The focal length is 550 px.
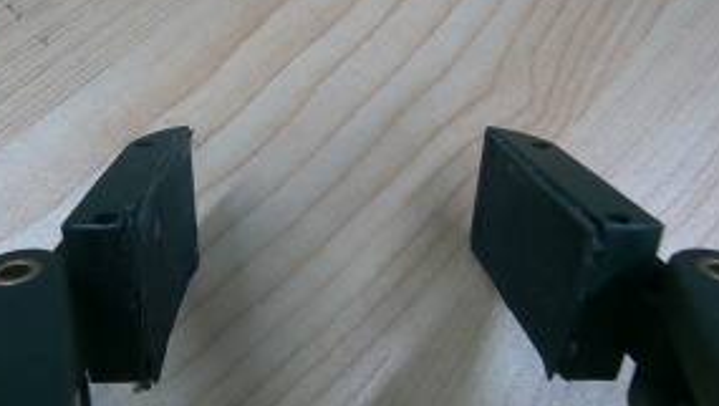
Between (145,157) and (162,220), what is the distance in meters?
0.01

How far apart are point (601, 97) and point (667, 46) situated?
0.080 ft

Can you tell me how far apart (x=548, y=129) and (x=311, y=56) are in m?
0.06

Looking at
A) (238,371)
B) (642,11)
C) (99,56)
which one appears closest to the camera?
(238,371)

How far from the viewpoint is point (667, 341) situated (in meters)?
0.07

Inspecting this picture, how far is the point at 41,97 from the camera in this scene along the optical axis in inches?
4.54

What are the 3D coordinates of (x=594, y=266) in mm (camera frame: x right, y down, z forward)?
(28, 8, 70)

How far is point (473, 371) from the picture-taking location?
4.00 inches

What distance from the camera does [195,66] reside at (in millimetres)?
123

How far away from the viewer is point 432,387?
0.327 feet

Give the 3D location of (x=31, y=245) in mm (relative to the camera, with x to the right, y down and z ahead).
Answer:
(-65, 9, 102)

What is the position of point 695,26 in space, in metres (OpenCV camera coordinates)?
(0.082, -0.044, 0.143)

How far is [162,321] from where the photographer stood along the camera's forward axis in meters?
0.08

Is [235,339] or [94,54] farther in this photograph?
[94,54]

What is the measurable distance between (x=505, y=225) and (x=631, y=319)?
0.076ft

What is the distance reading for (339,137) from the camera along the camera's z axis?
11.9cm

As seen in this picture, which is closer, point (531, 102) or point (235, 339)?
point (235, 339)

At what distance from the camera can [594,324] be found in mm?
74

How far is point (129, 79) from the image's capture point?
0.392 feet

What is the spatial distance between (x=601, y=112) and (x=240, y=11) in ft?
0.29

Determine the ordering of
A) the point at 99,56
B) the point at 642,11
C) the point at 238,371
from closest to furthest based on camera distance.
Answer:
the point at 238,371, the point at 99,56, the point at 642,11
